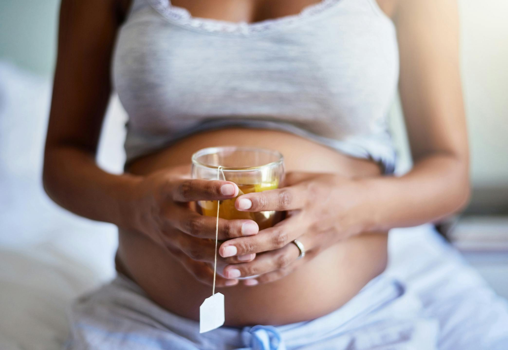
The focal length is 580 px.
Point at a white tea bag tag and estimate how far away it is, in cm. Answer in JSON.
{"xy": [212, 313], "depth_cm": 52.8}
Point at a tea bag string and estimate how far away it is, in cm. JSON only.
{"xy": [216, 235], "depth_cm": 52.6}
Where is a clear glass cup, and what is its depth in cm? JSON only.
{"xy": [242, 175], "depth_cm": 53.4}
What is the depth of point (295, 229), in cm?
56.0
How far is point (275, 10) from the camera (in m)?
0.690
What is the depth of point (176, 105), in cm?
68.2
